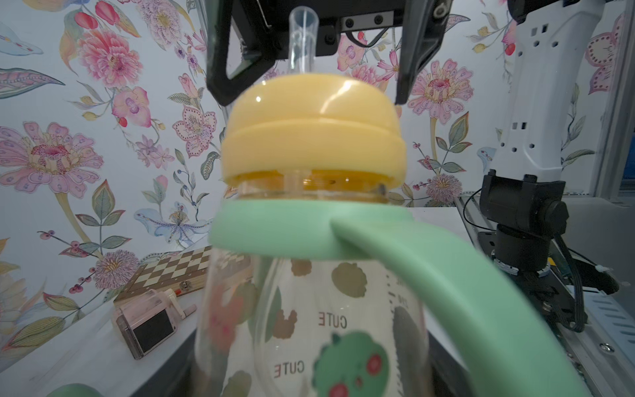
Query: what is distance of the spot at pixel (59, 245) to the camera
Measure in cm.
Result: Its depth is about 44.6 cm.
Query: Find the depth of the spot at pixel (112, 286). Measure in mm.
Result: Somewhere near 518 mm.
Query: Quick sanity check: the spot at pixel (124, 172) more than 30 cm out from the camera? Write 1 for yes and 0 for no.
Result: 1
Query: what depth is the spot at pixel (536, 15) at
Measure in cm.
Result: Maybe 26.4 cm.
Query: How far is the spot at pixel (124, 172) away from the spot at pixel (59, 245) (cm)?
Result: Roughly 18.7 cm.
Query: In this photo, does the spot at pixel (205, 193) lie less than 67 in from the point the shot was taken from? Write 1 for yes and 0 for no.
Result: 1
